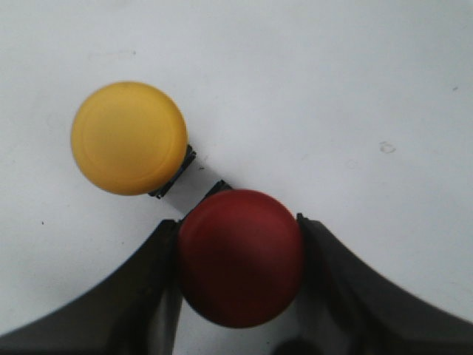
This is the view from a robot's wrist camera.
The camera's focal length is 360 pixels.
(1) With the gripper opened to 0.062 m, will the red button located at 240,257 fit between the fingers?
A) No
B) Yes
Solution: B) Yes
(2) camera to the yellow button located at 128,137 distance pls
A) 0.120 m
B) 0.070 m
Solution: A) 0.120 m
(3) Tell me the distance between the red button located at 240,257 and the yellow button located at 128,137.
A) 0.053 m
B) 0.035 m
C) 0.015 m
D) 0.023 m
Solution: A) 0.053 m
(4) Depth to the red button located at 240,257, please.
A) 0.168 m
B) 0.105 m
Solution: B) 0.105 m
